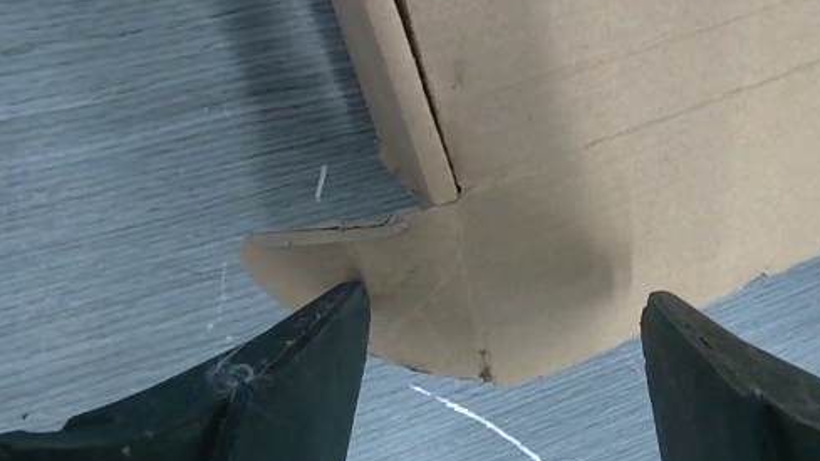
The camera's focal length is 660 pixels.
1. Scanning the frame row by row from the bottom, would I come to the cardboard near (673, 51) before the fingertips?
No.
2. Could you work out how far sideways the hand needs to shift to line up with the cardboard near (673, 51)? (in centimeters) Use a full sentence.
Seen from the wrist camera, the cardboard near (673, 51) is offset from the fingertips by 3.7 cm to the right.
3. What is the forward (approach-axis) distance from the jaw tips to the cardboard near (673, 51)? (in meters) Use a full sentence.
The cardboard near (673, 51) lies ahead of the gripper tips, along the gripper axis, by 0.034 m.
